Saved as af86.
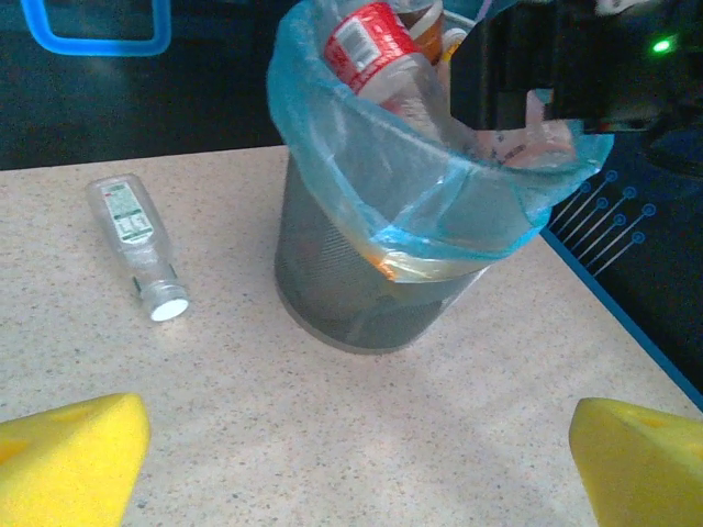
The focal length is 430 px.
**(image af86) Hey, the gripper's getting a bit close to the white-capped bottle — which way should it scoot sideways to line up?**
left

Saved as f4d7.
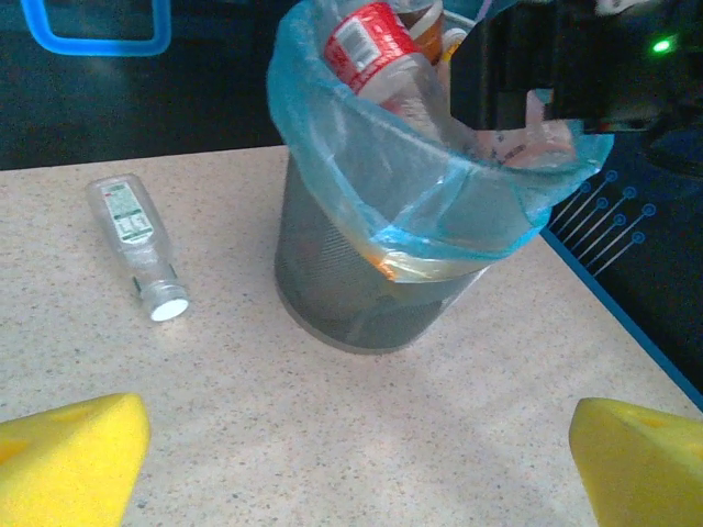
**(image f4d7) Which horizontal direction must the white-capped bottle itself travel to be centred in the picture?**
right

